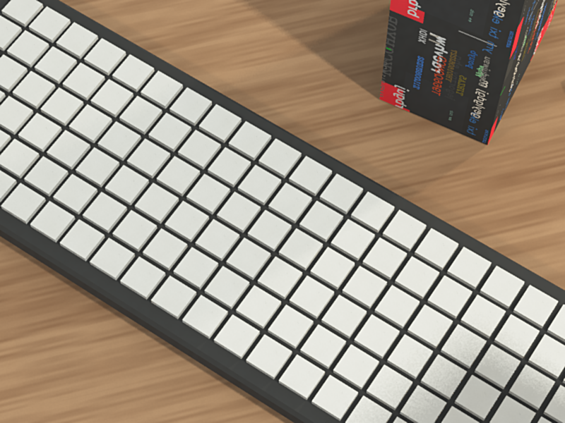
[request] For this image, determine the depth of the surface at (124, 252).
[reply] 71.3 cm, roughly.
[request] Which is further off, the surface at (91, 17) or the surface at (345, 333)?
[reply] The surface at (91, 17), I'd say.
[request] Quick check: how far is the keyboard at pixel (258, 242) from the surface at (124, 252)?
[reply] Straight line: 6.8 cm.
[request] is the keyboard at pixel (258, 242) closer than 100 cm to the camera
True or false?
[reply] True
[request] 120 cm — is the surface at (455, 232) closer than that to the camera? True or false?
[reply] True
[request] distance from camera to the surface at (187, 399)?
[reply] That's 69.8 cm.
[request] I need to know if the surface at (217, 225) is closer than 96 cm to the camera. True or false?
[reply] True
